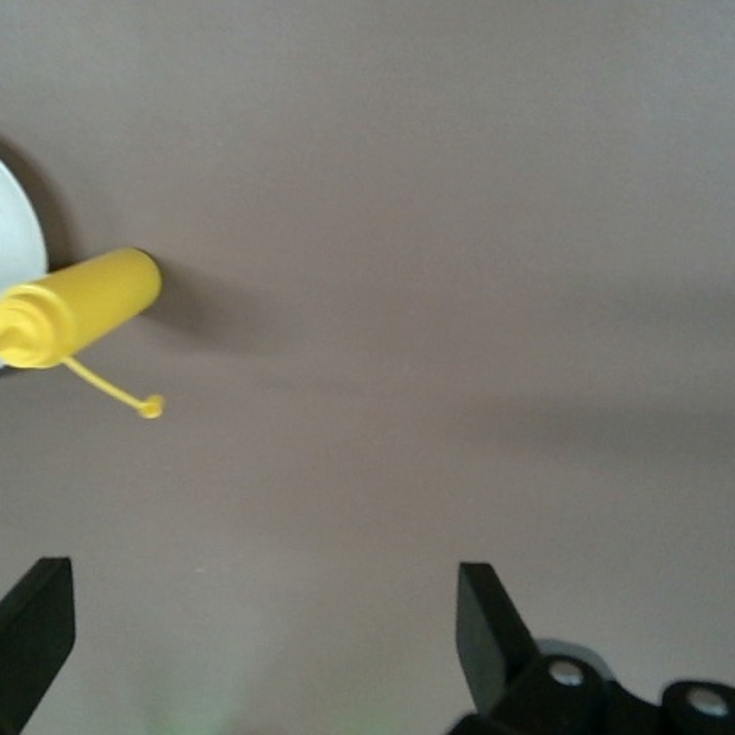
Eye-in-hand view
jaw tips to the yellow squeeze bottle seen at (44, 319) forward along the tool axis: 17.2 cm.
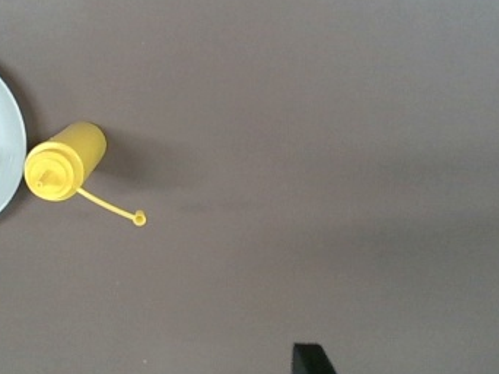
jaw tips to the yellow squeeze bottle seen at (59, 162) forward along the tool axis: 27.1 cm.
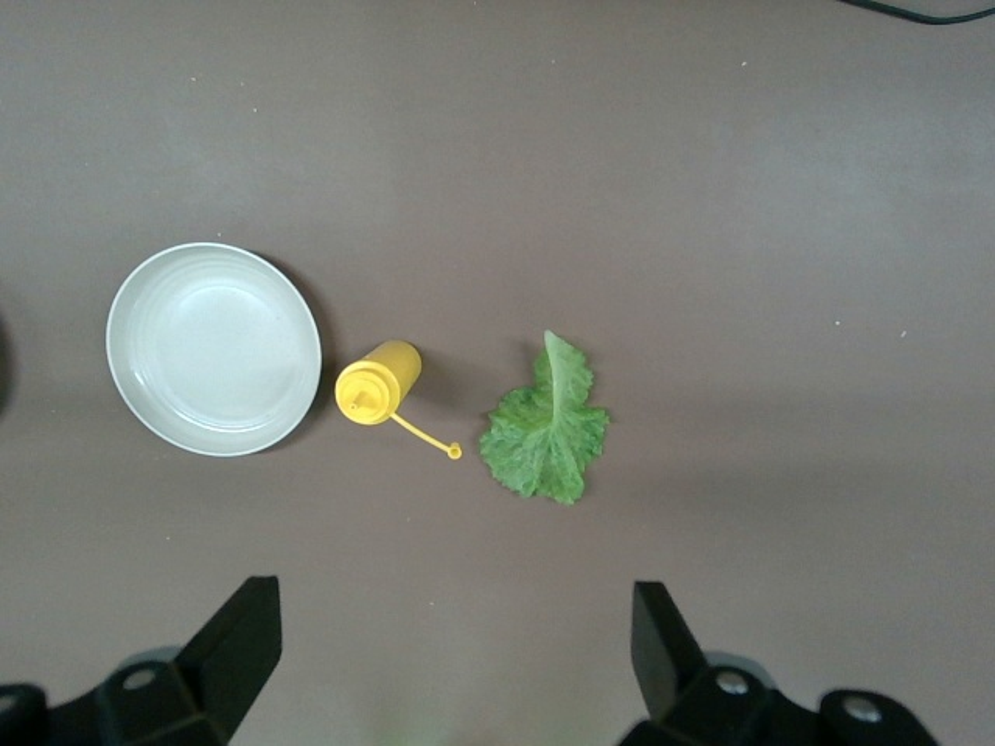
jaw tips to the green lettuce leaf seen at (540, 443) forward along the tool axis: 40.3 cm.
